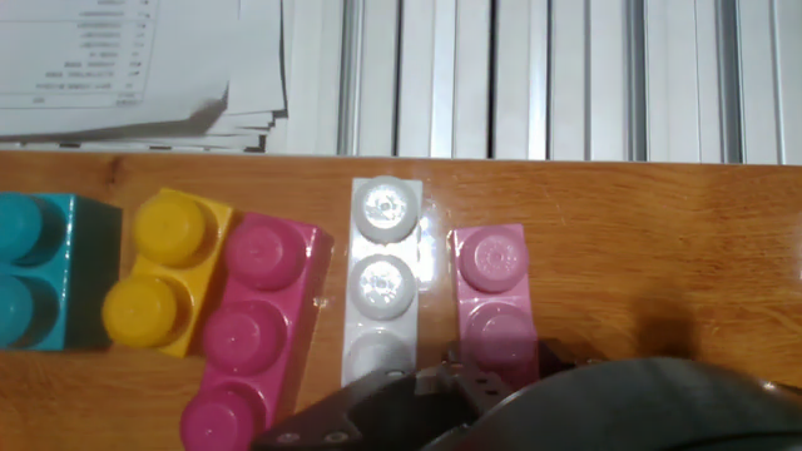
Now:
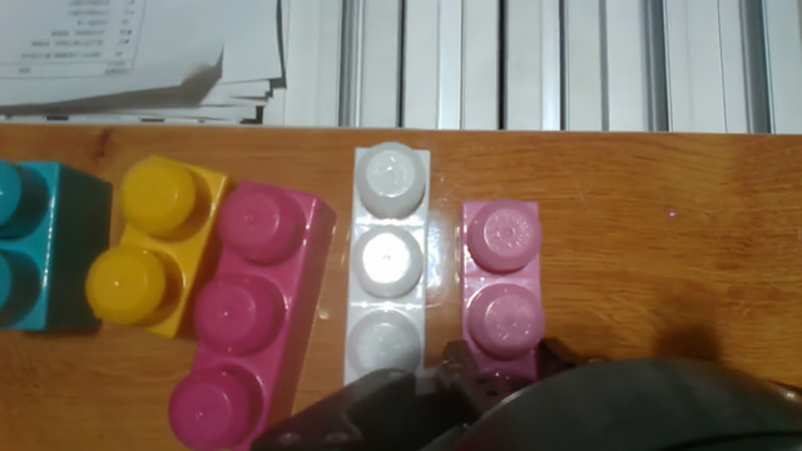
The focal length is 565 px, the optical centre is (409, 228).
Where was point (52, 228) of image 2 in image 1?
[68, 255]
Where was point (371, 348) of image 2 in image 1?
[367, 366]
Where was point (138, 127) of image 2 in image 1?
[146, 154]
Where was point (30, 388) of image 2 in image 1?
[47, 402]
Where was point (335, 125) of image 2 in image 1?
[333, 154]
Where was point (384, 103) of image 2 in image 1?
[380, 131]
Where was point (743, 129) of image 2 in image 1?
[717, 157]
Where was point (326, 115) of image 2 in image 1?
[325, 143]
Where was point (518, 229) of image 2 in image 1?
[506, 254]
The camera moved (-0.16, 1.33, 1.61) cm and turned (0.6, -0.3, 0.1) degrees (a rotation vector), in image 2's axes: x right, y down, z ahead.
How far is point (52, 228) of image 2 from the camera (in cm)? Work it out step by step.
In image 1: (68, 255)
Lens distortion: small
With the camera's turn undone = (68, 255) rotated by (-0.6, 0.3, -0.1) degrees = (72, 261)
Parallax in y = 261 - 228 = 33 px
Pixels from centre = 261 - 228 = 33 px
Depth = (focal length * move down - pixels from centre * move ahead) / parallax = (565 * 1.33 - 33 * 1.61) / 33 = (751.45 - 53.13) / 33 = 698.32 / 33 = 21.2 cm
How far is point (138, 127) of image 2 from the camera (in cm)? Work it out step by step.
In image 1: (146, 154)
Lens distortion: small
With the camera's turn undone = (146, 154) rotated by (-0.6, 0.3, -0.1) degrees = (150, 161)
Parallax in y = 161 - 127 = 34 px
Pixels from centre = 161 - 228 = -67 px
Depth = (focal length * move down - pixels from centre * move ahead) / parallax = (565 * 1.33 - (-67) * 1.61) / 34 = (751.45 - (-107.87)) / 34 = 859.32 / 34 = 25.3 cm
